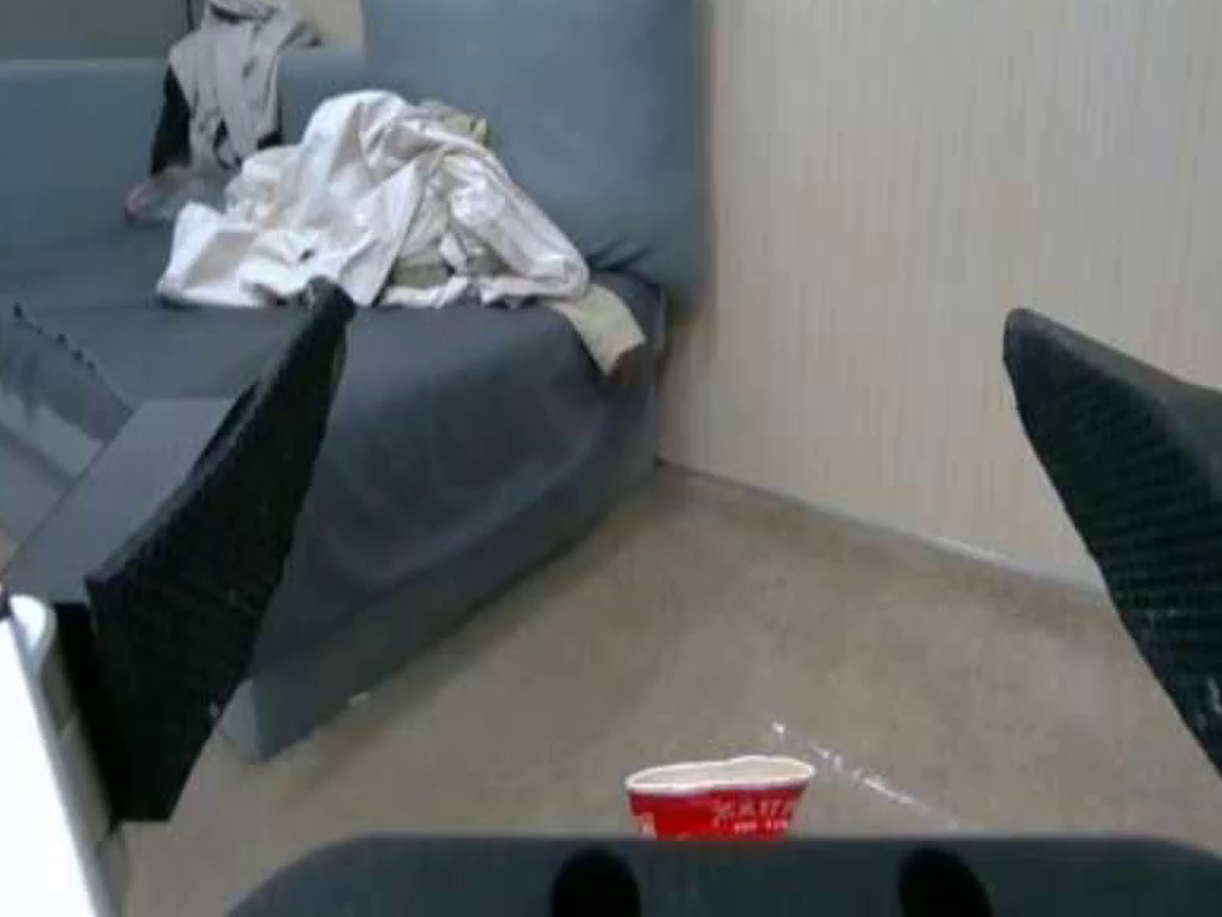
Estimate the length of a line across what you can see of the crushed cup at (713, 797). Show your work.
Actual size ≈ 14.3 cm
Endpoints: (627, 797), (801, 797)
Size in pixels = 801 − 627 = 174 px
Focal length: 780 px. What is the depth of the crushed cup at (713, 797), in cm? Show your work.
Distance from the camera = focal length × actual size ÷ size in pixels = 780 × 14.3 ÷ 174 = 64.1 cm
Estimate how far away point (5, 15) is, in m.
1.600
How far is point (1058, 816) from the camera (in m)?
0.698
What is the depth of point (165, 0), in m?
1.824
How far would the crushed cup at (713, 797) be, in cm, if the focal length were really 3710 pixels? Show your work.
Distance from the camera = focal length × actual size ÷ size in pixels = 3710 × 14.3 ÷ 174 = 304.9 cm
